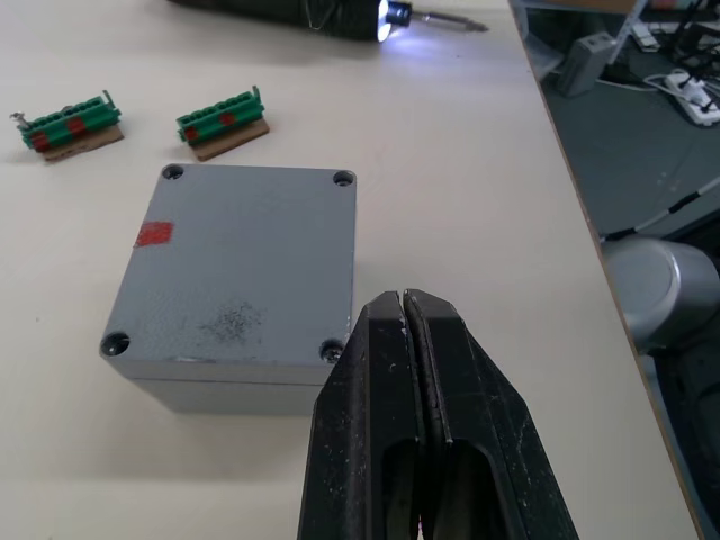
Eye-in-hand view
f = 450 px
Operator: From the camera's point of view, which is nearer: the spot at pixel (431, 37) or the spot at pixel (279, 377)?
Robot: The spot at pixel (279, 377).
Operator: How distant is the lid at (243, 260) from the spot at pixel (279, 377)?
Robot: 3.9 centimeters.
Operator: If I'm looking through this camera, how far away is the lid at (243, 260)?
Robot: 14.5 centimeters.
Operator: Quick one: depth of the spot at pixel (210, 448)?
Robot: 16.8 centimeters.
Operator: Any idea how far the spot at pixel (167, 316) is from the spot at pixel (696, 87)?
Robot: 153.1 centimeters.
Operator: In this picture, how far from the camera is the spot at pixel (354, 348)?
Robot: 7.5 centimeters.
